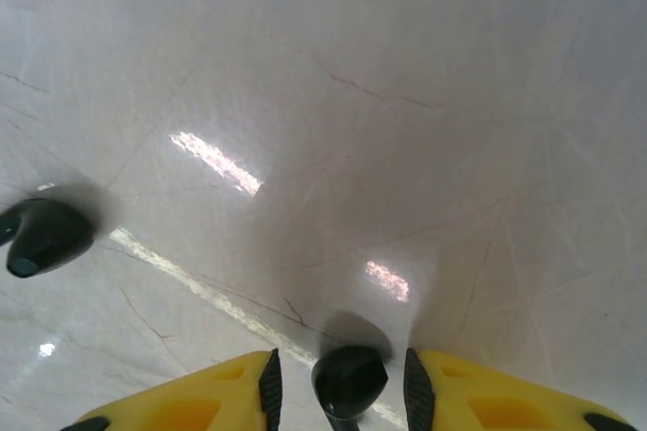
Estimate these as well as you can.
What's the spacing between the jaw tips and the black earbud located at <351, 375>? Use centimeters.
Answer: 0.5 cm
